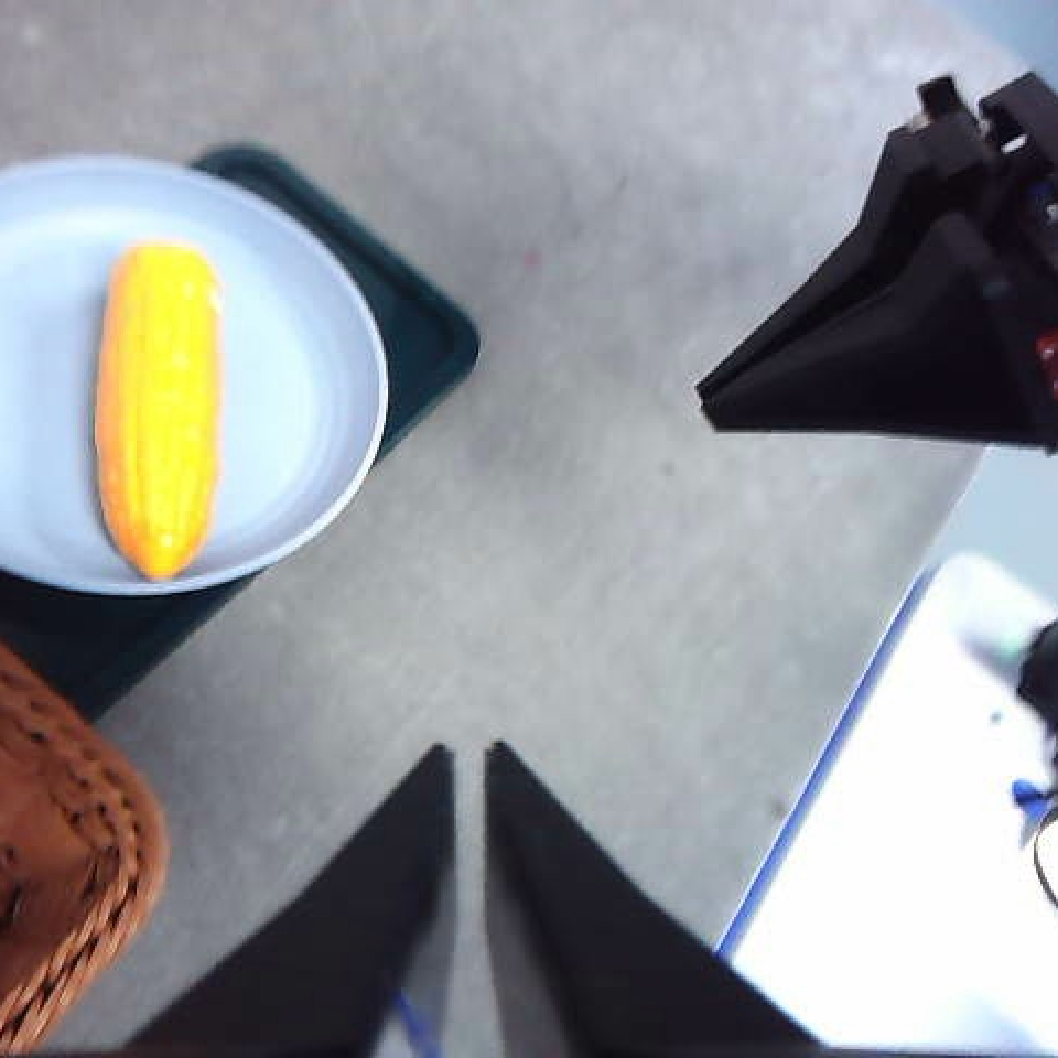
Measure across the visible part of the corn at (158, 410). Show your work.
Real size ≈ 4.7 cm
Endpoints: (95, 409), (218, 412)
Apparent size = √((218 - 95)² + (412 - 409)²) = 123 px
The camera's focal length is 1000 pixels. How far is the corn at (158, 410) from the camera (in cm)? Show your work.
Depth = focal length · real size / apparent size = 1000 · 4.7 / 123 = 38.2 cm
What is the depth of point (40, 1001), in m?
0.268
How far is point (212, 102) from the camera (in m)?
0.516
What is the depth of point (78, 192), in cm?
44.8
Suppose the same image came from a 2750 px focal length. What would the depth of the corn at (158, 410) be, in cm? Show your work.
Depth = focal length · real size / apparent size = 2750 · 4.7 / 123 = 105.1 cm
